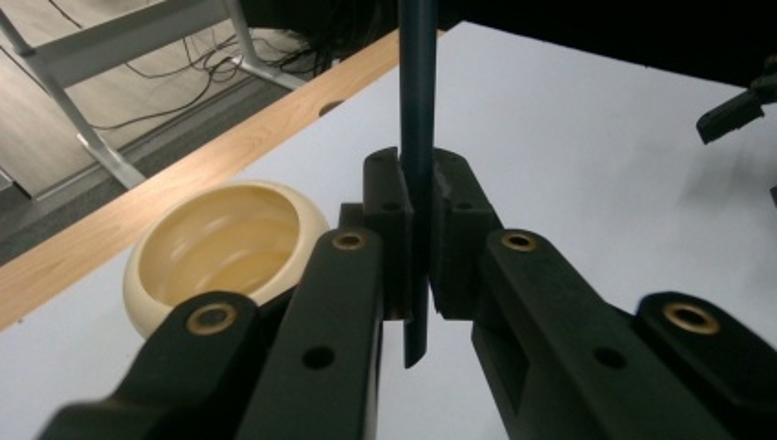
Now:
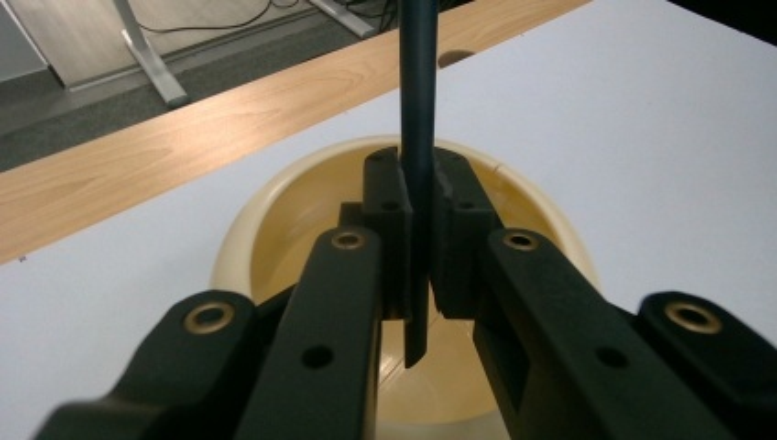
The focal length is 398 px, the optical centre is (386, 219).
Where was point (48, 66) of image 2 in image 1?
[13, 183]
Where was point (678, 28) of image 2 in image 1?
[499, 47]
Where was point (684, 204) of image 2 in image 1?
[487, 178]
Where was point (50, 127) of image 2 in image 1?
[23, 237]
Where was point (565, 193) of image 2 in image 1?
hidden
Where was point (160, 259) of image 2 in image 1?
[118, 299]
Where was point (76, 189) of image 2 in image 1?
[52, 270]
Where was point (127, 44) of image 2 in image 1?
[84, 146]
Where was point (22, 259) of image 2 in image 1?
[20, 321]
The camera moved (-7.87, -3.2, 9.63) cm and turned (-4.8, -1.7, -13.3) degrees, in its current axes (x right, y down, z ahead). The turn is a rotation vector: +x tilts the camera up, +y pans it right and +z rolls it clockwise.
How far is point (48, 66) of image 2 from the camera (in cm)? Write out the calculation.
Match in image 1: (13, 183)
Lens distortion: small
With the camera's turn undone = (13, 183) rotated by (4.8, 1.7, 13.3) degrees = (49, 67)
Parallax in x = 49 − 48 = 1 px, too small to triangulate
Depth by eye ≈ 132.1 cm
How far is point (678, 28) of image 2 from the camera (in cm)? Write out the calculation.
Match in image 1: (499, 47)
Lens distortion: small
With the camera's turn undone = (499, 47) rotated by (4.8, 1.7, 13.3) degrees = (559, 38)
Parallax in x = 559 − 678 = -119 px
Pixels from centre = 559 − 386 = 173 px
Depth = (focal length × move right − pixels from centre × move ahead) ÷ parallax = (398 × (-7.87) − 173 × 9.63) ÷ (-119) = (-3132.26 − 1665.99) ÷ (-119) = -4798.25 ÷ (-119) = 40.3 cm
